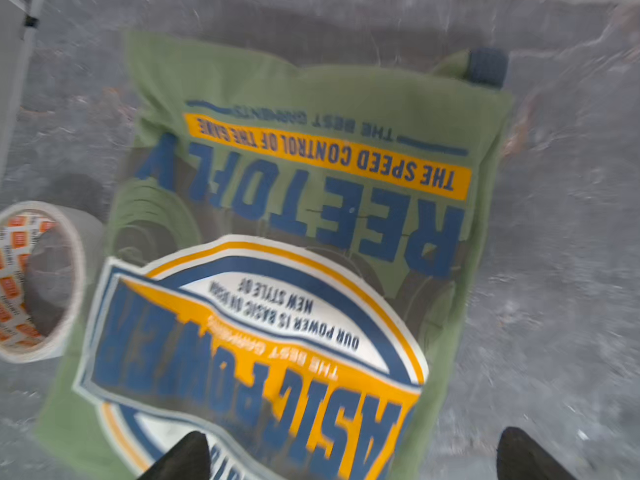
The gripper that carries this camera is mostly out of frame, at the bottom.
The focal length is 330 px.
Question: How would you describe where the green cloth at (247, 167) is, relative to the fingers, on all three gripper axes?
Answer: Left 0.048 metres, up 0.057 metres, forward 0.100 metres

Question: Would a move to the left bring the gripper in line with the navy-yellow badge graphic at (244, 342)? Reply YES or NO.
Answer: YES

Question: Should the end effector go left or right so it's aligned with the tape roll at (11, 337)?
Answer: Left

